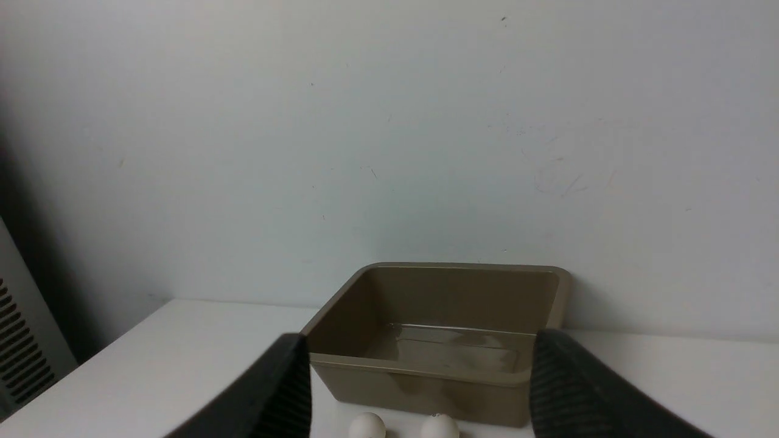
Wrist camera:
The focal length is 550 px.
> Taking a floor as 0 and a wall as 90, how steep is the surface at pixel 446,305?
~84 degrees
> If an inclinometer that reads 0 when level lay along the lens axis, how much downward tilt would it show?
~20 degrees
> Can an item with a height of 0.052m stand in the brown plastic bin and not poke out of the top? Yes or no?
yes
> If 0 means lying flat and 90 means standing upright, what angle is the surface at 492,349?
~1 degree
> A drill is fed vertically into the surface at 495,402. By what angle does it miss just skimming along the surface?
~16 degrees
